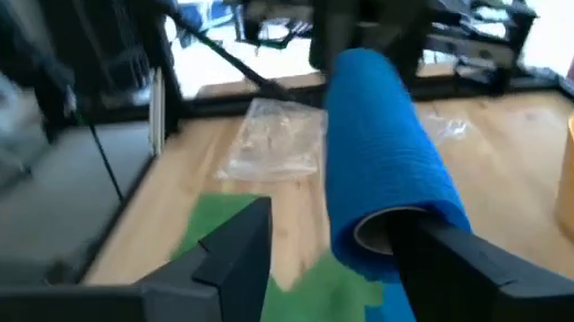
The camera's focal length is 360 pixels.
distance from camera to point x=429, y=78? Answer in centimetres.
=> Approx. 70.0 cm.
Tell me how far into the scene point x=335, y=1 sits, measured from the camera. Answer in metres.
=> Approx. 0.187 m.
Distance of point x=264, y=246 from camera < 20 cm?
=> Yes.
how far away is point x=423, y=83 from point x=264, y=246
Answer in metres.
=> Approx. 0.675 m.
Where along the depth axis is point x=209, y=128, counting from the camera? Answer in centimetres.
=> Approx. 67.4 cm.
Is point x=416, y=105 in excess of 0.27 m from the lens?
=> Yes.
